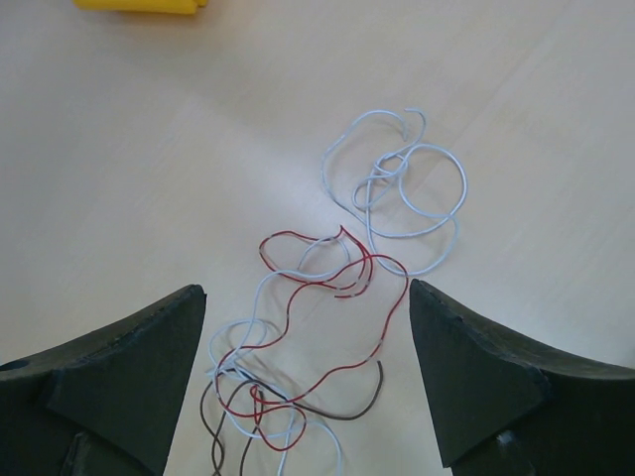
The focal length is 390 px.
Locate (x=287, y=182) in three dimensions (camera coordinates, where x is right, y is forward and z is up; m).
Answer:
(-0.024, 0.294, 0.043)

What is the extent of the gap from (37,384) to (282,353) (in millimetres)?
219

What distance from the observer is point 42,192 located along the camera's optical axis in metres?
0.345

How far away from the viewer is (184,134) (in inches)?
12.67

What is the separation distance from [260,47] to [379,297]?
0.224 metres

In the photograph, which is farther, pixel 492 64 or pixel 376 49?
pixel 376 49

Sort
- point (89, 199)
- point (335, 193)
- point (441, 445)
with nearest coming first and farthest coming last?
1. point (441, 445)
2. point (335, 193)
3. point (89, 199)

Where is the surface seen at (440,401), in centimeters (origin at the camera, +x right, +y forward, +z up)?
(3.5, 11.3, -4.6)

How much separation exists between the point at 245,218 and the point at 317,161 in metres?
0.069

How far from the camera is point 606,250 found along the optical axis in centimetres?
23.9

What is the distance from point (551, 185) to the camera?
0.253 meters

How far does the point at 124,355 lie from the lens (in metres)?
0.088

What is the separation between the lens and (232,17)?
0.332m

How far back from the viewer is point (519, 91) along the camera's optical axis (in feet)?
0.878

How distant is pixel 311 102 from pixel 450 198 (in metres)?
0.129

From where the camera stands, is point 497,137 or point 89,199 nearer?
point 497,137

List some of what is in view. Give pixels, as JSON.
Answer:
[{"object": "dark brown cable", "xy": [345, 418]}, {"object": "whitish cable", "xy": [407, 183]}]

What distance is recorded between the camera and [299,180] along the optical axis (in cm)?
29.2
